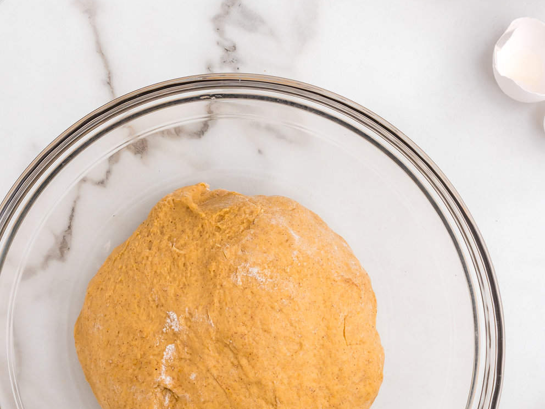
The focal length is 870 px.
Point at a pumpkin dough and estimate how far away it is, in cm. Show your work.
Position in the image: (232, 336)
Edge pixels: (98, 271), (371, 402)
Span in pixels = sqrt((371 - 98)^2 + (402 - 271)^2) = 303 px
True span: about 13.8 cm
Depth = focal length * true span / span in pixels = 870 * 13.8 / 303 = 39.6 cm
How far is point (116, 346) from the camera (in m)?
0.404
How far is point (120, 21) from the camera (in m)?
0.463
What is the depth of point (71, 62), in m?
0.462
